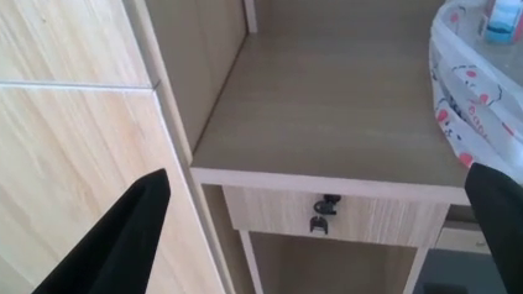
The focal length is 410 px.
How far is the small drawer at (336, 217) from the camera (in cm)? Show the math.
Physical span ~ 25.5 cm
Endpoints: (228, 208), (440, 226)
Apparent span = sqrt((440 - 228)**2 + (226 - 208)**2) = 213 px
Depth = focal length * physical span / apparent span = 410 * 25.5 / 213 = 49.1 cm
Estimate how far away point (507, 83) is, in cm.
37.1
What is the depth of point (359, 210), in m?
0.48
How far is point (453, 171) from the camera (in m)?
0.43
